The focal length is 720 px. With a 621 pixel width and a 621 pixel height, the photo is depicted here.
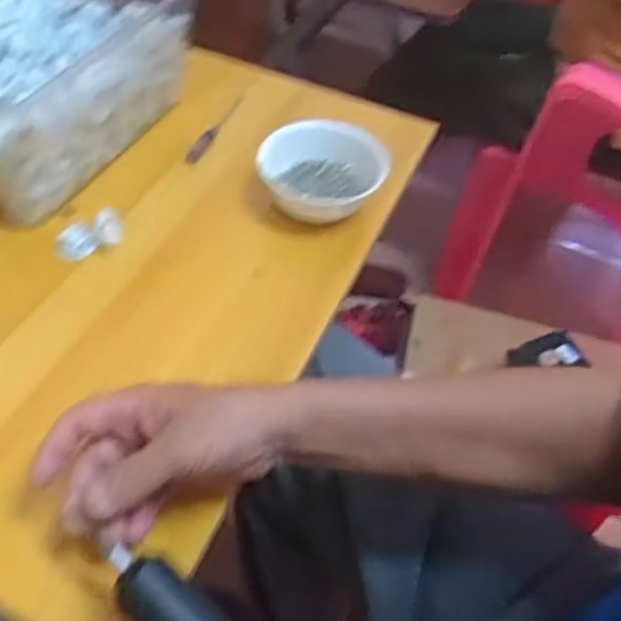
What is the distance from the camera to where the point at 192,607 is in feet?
1.295

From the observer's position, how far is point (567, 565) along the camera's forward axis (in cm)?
57.7

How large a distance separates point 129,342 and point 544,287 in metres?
1.060

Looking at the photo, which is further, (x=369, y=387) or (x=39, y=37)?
(x=39, y=37)

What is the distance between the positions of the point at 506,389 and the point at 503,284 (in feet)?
3.401

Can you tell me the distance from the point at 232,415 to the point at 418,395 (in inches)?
4.61

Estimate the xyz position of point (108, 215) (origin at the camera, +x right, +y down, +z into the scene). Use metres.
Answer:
(-0.177, -0.083, 0.617)

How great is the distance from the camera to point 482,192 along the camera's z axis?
1.349 metres

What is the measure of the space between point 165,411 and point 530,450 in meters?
0.223

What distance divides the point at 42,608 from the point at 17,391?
0.547ft

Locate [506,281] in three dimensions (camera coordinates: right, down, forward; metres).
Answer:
(0.387, -0.062, 1.456)

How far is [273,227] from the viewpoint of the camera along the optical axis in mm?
646

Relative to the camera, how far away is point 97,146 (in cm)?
65.3

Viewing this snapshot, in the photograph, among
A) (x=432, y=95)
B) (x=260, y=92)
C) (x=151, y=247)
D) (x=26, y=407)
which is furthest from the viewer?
(x=432, y=95)

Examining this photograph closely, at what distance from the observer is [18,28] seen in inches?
27.61

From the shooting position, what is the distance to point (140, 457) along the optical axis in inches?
16.62

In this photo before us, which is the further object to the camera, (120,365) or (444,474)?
(120,365)

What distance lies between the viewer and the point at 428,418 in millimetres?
462

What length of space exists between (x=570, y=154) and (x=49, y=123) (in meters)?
0.705

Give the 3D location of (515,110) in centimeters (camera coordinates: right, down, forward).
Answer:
(30.0, -29.4, 105.0)

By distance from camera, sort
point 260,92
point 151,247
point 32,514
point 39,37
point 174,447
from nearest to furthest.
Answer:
point 174,447 → point 32,514 → point 151,247 → point 39,37 → point 260,92

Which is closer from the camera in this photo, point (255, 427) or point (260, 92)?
point (255, 427)

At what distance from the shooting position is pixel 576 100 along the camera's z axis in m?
0.883
